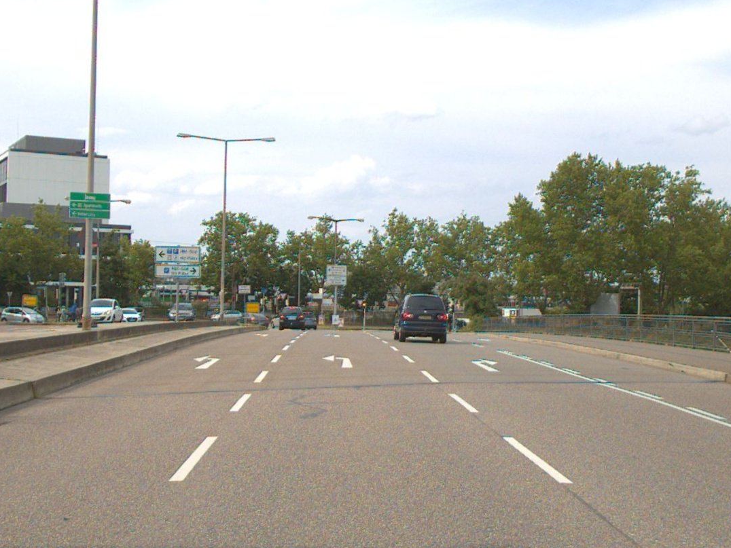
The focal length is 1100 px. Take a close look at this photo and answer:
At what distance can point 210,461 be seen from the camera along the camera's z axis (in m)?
10.4

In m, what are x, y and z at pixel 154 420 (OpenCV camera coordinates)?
(-2.68, 1.78, 13.87)

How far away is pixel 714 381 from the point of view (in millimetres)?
22660

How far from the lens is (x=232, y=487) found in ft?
29.7

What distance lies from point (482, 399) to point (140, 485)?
8589mm

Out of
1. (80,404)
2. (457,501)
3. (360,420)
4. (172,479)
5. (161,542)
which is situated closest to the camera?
(161,542)

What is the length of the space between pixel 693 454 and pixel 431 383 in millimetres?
8707

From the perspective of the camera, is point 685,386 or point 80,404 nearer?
point 80,404

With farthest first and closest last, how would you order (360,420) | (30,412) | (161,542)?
(30,412) > (360,420) > (161,542)

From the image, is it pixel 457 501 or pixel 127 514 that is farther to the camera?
pixel 457 501

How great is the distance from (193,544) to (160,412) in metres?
8.11

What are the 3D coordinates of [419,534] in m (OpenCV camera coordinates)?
(0.36, 1.65, 7.28)

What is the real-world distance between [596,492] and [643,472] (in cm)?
142

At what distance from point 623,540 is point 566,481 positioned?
7.68 feet

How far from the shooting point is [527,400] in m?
16.9

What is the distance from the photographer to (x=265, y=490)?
8.96m

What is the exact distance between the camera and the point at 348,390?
18559mm

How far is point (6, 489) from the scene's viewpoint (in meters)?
8.93

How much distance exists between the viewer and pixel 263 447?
1141 centimetres

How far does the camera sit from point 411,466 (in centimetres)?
1013

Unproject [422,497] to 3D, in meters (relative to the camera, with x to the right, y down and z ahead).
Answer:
(0.45, 1.68, 8.62)

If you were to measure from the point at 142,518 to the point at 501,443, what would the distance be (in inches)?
200

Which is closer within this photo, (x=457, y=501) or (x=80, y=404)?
(x=457, y=501)
